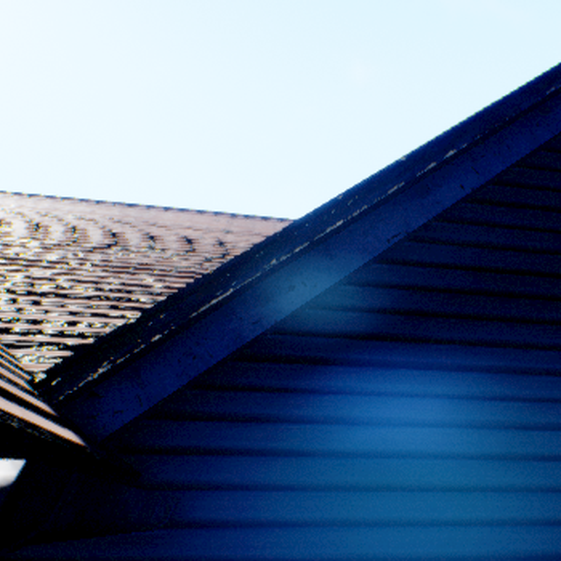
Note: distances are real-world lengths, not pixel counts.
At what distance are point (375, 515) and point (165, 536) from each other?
99cm

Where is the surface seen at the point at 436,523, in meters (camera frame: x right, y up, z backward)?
(0.78, -1.21, -2.36)

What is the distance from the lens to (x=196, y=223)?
7840 millimetres

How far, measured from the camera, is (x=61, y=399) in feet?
6.86

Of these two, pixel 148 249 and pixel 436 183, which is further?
pixel 148 249

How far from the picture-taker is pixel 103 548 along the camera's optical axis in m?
2.28

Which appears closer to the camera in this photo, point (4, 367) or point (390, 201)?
point (4, 367)

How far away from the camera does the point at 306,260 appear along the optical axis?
8.21 feet

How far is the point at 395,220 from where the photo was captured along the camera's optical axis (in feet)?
8.62

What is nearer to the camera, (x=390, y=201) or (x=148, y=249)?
(x=390, y=201)

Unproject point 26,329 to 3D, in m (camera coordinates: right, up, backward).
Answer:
(-1.47, -0.31, -3.25)

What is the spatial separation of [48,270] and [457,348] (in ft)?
11.3

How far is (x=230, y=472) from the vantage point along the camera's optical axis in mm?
2438

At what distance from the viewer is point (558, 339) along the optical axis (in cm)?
283

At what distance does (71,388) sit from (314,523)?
1.24 meters

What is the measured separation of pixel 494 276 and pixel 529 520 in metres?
1.40

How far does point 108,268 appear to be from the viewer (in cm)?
483

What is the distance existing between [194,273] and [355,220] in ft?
8.55

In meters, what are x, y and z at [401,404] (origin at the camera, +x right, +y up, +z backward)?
(0.65, -0.67, -2.62)

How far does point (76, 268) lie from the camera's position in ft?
15.6

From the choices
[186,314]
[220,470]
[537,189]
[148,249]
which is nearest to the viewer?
[186,314]

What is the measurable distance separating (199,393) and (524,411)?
1762mm

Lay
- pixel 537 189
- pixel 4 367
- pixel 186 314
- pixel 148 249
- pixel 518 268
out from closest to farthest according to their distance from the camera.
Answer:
pixel 4 367 → pixel 186 314 → pixel 518 268 → pixel 537 189 → pixel 148 249
